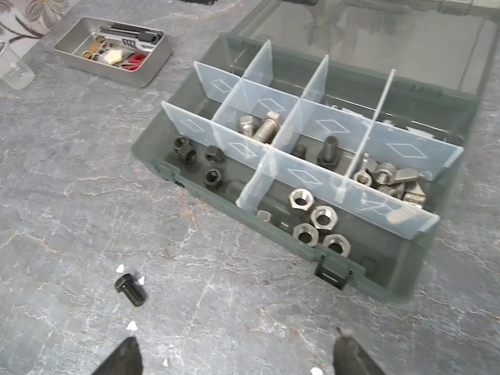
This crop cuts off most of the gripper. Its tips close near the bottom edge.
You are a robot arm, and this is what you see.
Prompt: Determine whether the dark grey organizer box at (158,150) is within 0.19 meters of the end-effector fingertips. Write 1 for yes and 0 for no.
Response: 0

